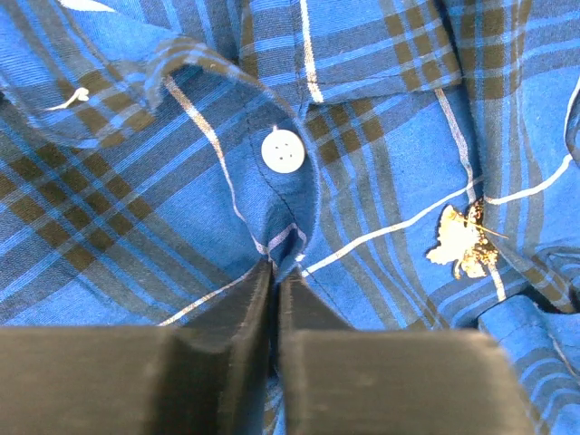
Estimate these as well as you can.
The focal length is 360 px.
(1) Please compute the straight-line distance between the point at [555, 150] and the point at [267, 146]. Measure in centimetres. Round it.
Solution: ~12 centimetres.
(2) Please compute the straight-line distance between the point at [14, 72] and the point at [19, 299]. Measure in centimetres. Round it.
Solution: ~7 centimetres.
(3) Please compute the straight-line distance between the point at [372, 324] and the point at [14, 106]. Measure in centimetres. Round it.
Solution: ~15 centimetres.
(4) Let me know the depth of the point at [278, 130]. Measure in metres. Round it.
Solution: ~0.11 metres.
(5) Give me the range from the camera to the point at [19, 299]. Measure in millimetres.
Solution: ~108 millimetres.
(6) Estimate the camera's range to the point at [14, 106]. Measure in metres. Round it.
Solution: ~0.10 metres.
